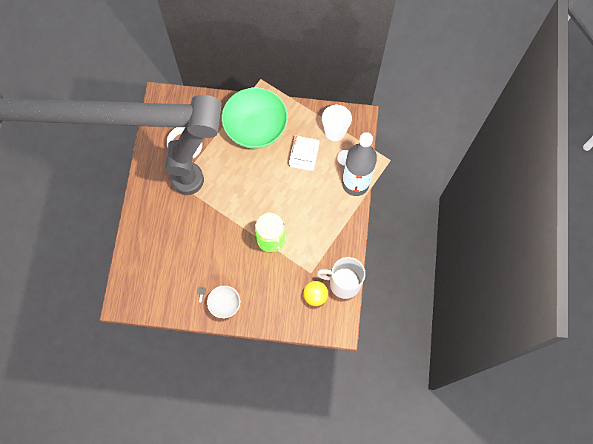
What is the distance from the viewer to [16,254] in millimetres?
2637

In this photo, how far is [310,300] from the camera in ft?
5.930

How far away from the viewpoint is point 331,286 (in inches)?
72.04

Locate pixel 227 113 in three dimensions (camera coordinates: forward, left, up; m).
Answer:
(1.973, 0.193, 0.303)

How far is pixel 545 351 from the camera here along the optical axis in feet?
8.320

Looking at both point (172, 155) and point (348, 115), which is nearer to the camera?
point (172, 155)

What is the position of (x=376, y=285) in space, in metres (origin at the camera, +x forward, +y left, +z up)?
(2.607, -0.296, -0.234)

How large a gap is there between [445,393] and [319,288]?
0.935 meters

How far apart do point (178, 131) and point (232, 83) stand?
61.6 centimetres

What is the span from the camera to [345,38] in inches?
85.84

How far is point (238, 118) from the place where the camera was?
78.86 inches

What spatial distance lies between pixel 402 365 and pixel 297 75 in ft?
3.572

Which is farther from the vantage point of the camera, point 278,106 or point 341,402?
point 341,402

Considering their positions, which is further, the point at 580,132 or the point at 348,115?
the point at 580,132

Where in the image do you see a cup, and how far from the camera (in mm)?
[336, 121], 1999 mm

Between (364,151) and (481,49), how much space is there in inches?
56.87

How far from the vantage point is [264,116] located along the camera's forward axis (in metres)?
2.011

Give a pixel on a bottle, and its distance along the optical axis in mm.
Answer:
(359, 166), 1756 mm

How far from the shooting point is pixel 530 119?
1.597 metres
